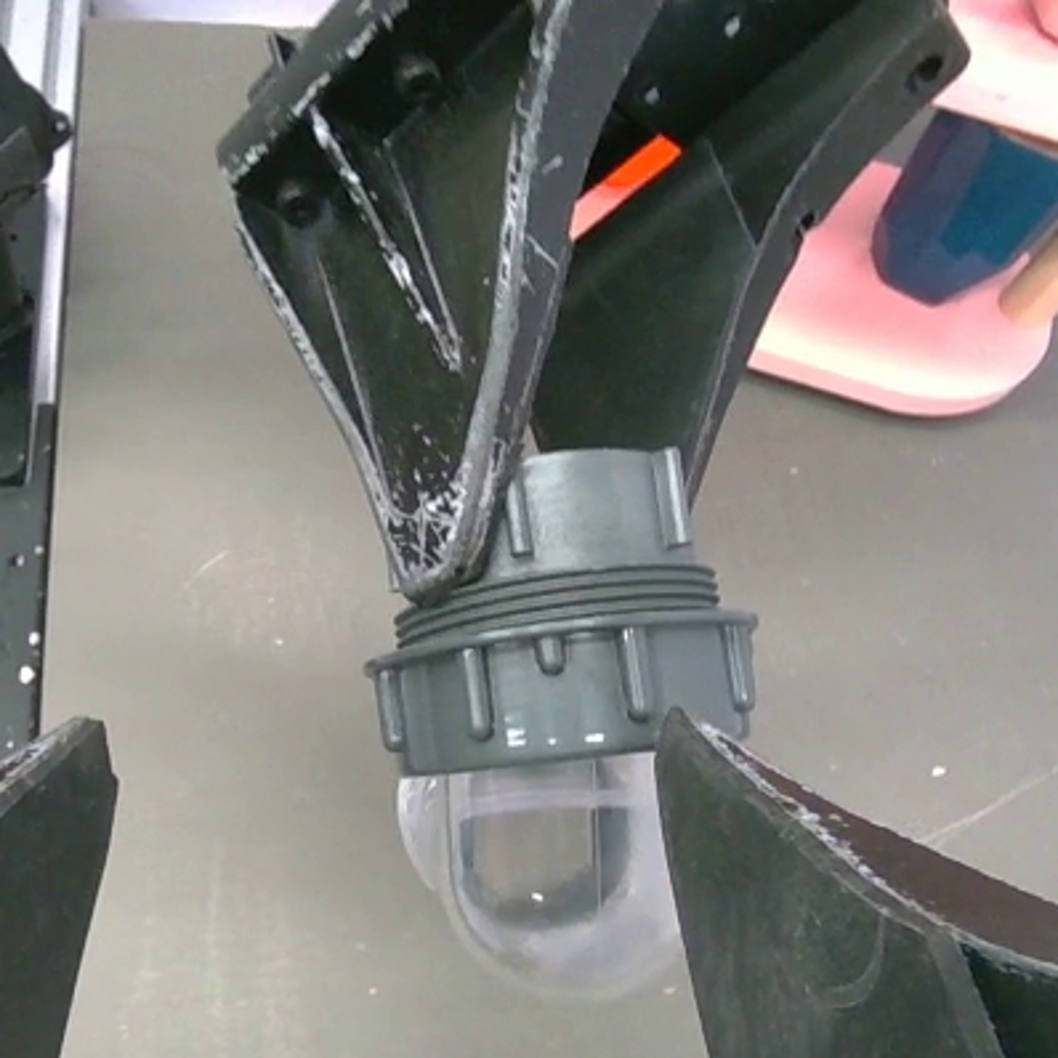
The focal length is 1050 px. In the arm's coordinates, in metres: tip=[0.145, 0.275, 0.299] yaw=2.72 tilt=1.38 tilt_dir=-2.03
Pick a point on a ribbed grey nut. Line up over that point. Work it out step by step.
Ribbed grey nut: pixel (594, 631)
Going straight down, the gripper lands at: (280, 1012)
Error right in the image ~ 0.030 m
Error up in the image ~ 0.017 m
Image right, in the arm's axes = (cos(yaw), sin(yaw)) = (cos(2.72), sin(2.72)) = (-0.912, 0.409)
Image up, in the arm's axes = (-sin(yaw), cos(yaw)) = (-0.409, -0.912)
Move = error right * image right + error up * image up = 0.030 * (-0.912, 0.409) + 0.017 * (-0.409, -0.912) = (-0.034, -0.003) m
New position = tip + move = (0.145, 0.275) + (-0.034, -0.003) = (0.111, 0.272) m
Distance to move = sqrt((-0.034)**2 + (-0.003)**2) = 0.034 m
Already lined up (within 0.02 m)? 0.034 >= 0.02, so no
